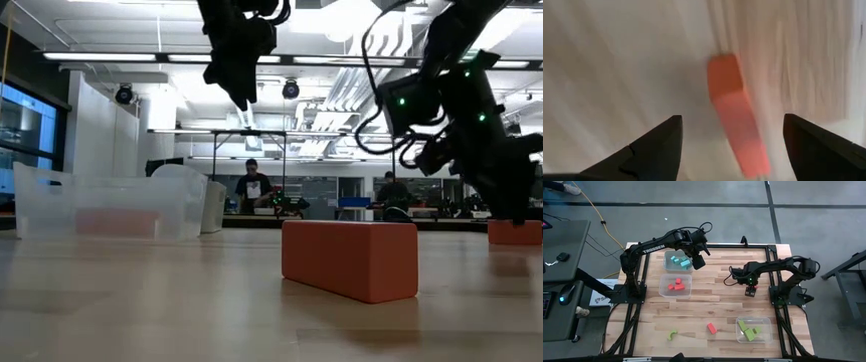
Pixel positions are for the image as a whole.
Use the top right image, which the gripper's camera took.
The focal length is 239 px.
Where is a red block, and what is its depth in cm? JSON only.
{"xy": [736, 124], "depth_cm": 10.7}
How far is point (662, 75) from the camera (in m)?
0.124
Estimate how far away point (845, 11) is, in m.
0.109
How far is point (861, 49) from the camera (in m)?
0.122
